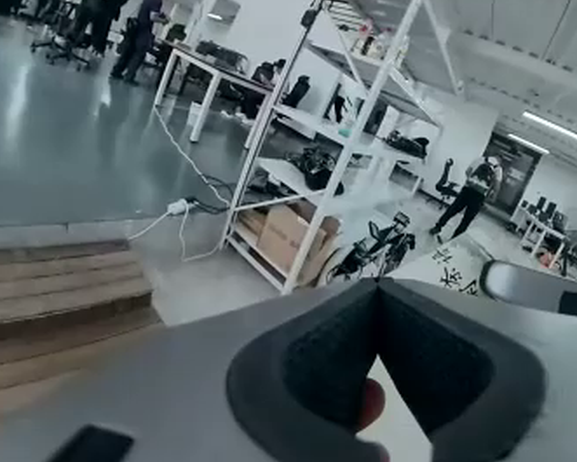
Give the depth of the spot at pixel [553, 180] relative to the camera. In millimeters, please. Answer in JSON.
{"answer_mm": 3743}
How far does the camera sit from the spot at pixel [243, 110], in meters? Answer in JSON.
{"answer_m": 4.430}
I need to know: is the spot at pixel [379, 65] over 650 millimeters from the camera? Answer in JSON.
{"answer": true}
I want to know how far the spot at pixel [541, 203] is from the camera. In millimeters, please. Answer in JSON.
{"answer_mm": 4034}
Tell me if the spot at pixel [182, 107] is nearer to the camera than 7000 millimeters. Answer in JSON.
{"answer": true}
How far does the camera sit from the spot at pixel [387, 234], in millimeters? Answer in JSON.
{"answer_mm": 1998}
